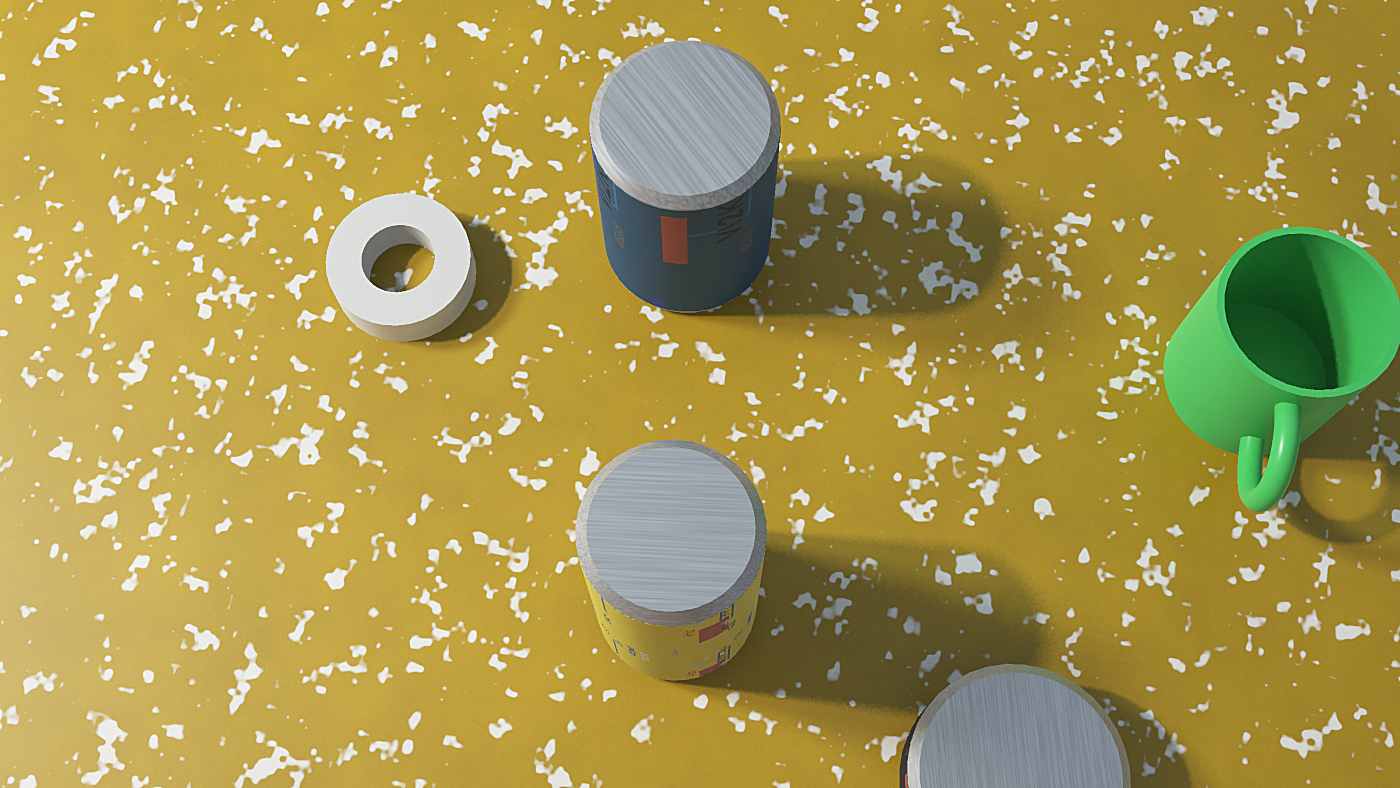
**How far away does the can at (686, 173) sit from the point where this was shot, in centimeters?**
60.1 centimetres

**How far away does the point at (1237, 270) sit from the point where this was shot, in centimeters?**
65.3 centimetres

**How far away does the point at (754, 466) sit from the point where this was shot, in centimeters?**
67.8 centimetres

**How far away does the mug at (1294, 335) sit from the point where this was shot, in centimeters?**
69.3 centimetres

